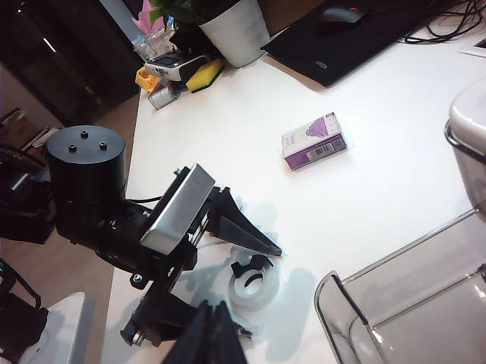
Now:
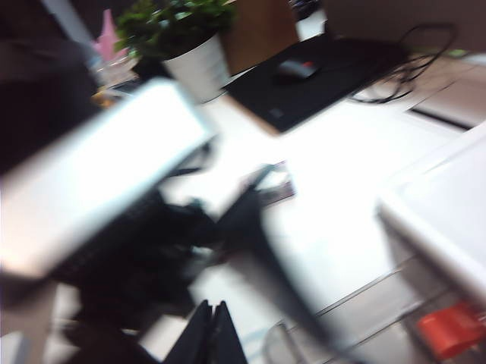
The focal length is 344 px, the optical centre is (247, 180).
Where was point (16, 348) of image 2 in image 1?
[77, 311]
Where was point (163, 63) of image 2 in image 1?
[199, 28]
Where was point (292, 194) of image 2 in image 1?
[345, 147]
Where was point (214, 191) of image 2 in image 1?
[256, 152]
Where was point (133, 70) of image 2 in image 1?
[171, 40]
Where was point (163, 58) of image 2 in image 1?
[199, 23]
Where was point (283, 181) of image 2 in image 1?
[332, 134]
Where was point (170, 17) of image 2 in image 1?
out of view
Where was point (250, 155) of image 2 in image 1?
[294, 113]
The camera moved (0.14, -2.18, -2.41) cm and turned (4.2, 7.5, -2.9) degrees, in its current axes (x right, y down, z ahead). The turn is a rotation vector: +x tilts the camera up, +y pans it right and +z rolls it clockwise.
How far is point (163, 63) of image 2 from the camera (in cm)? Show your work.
Match in image 1: (199, 28)
Lens distortion: small
Without the rotation = (199, 28) rotated by (-4.2, -7.5, 2.9) degrees = (161, 51)
Shift in y = 51 - 63 = -12 px
Pixels from centre = 51 - 180 = -129 px
Depth = (focal length * move down - pixels from centre * move ahead) / shift = (344 * (-2.18) - (-129) * (-2.41)) / (-12) = (-749.92 - 310.89) / (-12) = -1060.81 / (-12) = 88.4 cm
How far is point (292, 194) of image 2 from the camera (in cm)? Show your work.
Match in image 1: (345, 147)
Lens distortion: small
Without the rotation = (345, 147) rotated by (-4.2, -7.5, 2.9) degrees = (298, 177)
Shift in y = 177 - 194 = -17 px
Pixels from centre = 177 - 180 = -3 px
Depth = (focal length * move down - pixels from centre * move ahead) / shift = (344 * (-2.18) - (-3) * (-2.41)) / (-17) = (-749.92 - 7.23) / (-17) = -757.15 / (-17) = 44.5 cm
